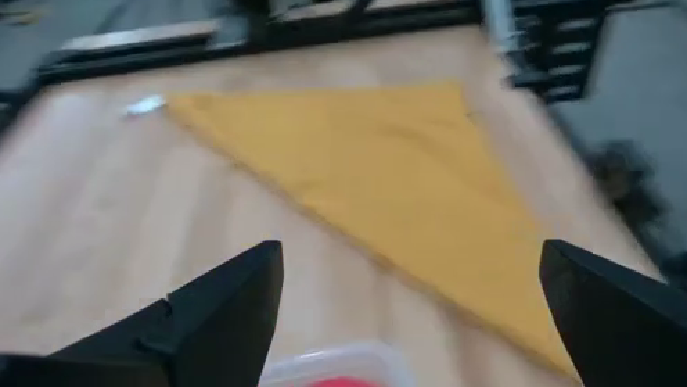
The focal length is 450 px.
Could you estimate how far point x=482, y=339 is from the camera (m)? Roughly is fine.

Maybe 0.34 metres.

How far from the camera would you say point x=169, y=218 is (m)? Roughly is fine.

It's about 0.49 metres away.

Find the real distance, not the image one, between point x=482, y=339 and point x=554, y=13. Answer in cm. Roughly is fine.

Looks like 62 centimetres.

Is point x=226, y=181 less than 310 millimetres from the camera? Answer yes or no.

no

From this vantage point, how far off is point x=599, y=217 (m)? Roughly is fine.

I'd say 0.41 metres.

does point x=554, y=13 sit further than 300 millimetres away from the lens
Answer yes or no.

yes

